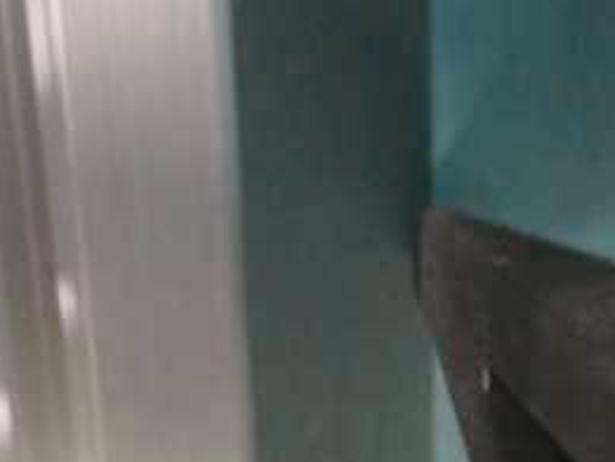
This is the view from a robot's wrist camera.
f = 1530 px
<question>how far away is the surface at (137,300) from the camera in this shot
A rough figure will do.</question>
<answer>0.11 metres</answer>
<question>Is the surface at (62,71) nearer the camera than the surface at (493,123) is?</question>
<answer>yes</answer>
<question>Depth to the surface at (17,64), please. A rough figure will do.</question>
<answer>0.11 metres</answer>
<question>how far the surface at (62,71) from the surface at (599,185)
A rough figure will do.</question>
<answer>0.08 metres</answer>
